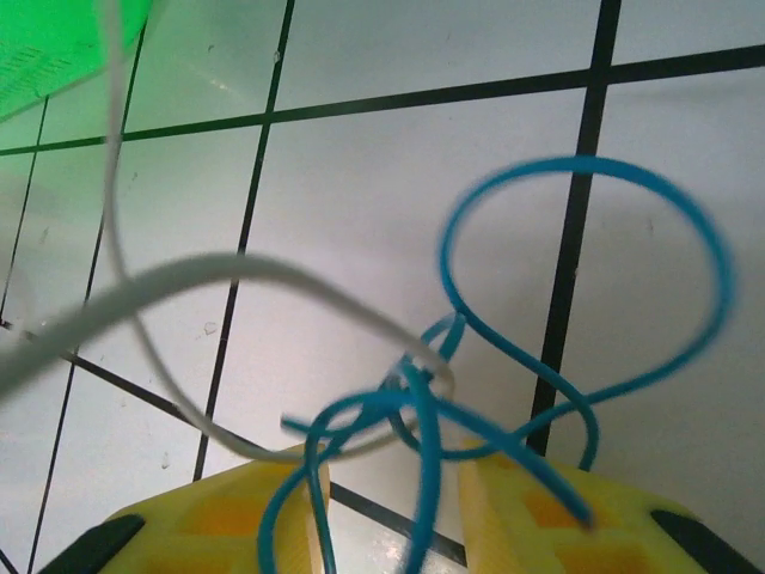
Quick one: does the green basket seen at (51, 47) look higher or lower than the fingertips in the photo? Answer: higher
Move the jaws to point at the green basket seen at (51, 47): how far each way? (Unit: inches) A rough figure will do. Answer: 5 in to the left, 3 in up
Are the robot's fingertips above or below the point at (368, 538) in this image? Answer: above
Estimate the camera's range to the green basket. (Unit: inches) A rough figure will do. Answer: 8 in
